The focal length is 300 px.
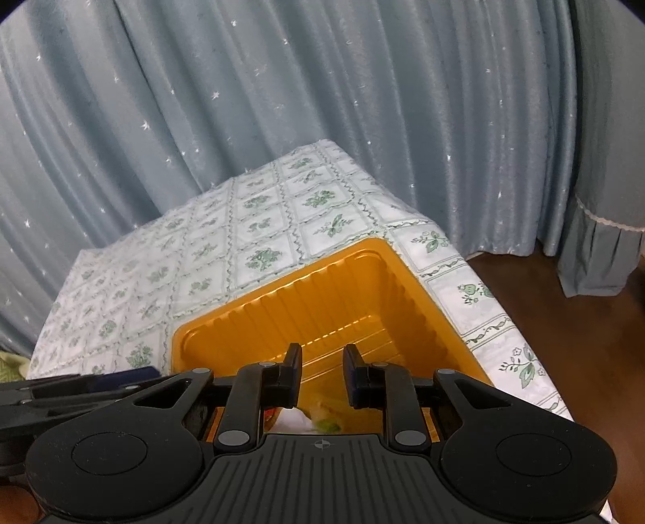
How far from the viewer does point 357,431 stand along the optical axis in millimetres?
209

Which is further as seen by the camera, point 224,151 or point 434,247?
point 224,151

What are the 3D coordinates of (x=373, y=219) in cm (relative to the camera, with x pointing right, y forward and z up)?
(6.4, 36.9, 7.4)

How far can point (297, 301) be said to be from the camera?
10.32 inches

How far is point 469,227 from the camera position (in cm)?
108.5

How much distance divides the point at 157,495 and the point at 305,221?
1.325 feet

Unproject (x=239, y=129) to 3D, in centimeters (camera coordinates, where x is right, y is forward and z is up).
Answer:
(-20.1, 65.3, 36.5)

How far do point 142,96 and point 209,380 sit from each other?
69.3cm

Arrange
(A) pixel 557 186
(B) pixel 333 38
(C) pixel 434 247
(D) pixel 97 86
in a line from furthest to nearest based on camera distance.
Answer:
(A) pixel 557 186 → (B) pixel 333 38 → (D) pixel 97 86 → (C) pixel 434 247

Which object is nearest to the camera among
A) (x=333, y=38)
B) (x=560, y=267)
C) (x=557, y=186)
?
(x=333, y=38)

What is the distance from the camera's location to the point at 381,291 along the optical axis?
0.837 feet

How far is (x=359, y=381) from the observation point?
0.315 feet

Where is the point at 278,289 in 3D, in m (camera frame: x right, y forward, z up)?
(-0.037, 0.256, -0.009)

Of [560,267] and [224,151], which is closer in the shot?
[224,151]

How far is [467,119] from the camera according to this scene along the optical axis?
75.5cm

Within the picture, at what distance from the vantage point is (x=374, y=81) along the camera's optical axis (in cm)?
64.7

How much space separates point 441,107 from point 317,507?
2.666 ft

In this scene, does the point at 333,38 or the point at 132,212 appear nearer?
the point at 333,38

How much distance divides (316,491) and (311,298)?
221mm

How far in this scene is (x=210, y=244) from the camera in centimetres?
46.9

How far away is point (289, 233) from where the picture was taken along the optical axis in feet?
1.366

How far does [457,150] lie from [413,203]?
0.764 feet

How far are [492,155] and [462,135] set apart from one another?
0.664ft
